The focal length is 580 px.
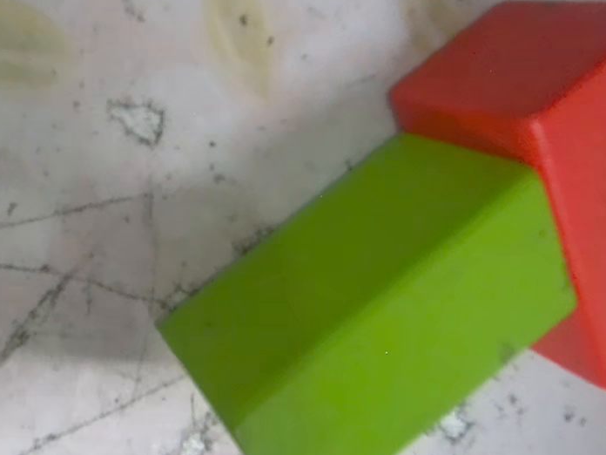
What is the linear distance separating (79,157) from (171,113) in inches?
0.70

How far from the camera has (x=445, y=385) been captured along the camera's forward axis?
0.112 m

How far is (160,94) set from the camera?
9.9 cm

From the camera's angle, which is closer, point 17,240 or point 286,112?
point 17,240

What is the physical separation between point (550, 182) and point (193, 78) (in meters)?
0.057

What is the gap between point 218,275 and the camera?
0.117 meters

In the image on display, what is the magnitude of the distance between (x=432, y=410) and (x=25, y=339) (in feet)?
0.228

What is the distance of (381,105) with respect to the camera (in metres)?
0.126

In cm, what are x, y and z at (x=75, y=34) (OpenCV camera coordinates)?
(-3.5, -2.9, 8.7)

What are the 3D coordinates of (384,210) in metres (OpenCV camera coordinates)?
(0.012, -0.003, 0.112)

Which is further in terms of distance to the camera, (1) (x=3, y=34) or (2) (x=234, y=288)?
(2) (x=234, y=288)

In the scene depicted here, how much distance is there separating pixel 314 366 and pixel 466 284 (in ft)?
0.090

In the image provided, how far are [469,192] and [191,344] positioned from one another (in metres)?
0.050

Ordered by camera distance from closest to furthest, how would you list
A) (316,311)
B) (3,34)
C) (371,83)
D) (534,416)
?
(3,34) → (316,311) → (371,83) → (534,416)

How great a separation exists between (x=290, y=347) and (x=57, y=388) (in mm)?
45

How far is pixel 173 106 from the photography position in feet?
0.331

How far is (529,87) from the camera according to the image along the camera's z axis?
109mm

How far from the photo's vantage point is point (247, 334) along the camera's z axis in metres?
0.102

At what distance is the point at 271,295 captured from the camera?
10.7cm

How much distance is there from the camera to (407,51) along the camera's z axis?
0.411 ft

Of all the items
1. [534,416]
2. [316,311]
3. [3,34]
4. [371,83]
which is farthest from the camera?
[534,416]

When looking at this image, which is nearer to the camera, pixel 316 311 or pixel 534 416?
pixel 316 311

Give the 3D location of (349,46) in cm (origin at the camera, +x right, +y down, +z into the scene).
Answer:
(0.7, -3.1, 11.8)
